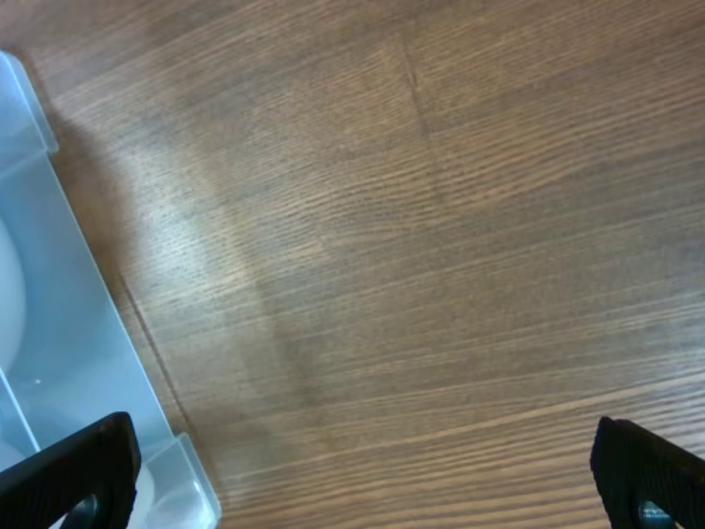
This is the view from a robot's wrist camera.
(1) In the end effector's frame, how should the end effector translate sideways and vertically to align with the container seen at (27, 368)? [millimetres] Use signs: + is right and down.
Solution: [-245, 132]
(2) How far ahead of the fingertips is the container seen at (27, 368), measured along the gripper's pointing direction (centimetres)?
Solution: 19.5
